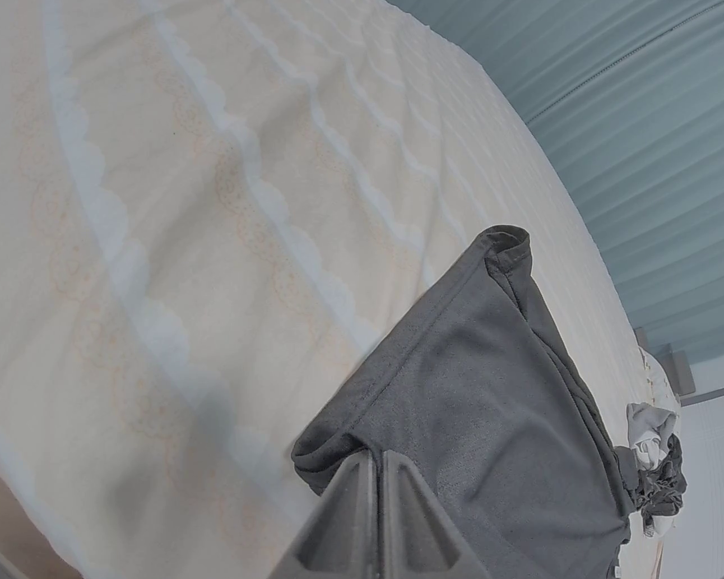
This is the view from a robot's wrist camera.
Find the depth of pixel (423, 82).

The depth is 35.6 cm.

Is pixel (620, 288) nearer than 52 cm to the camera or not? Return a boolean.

False

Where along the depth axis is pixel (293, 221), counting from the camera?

It's 14.5 cm away.

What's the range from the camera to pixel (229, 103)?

14.2 cm.

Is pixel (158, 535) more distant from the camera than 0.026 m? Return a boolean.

True

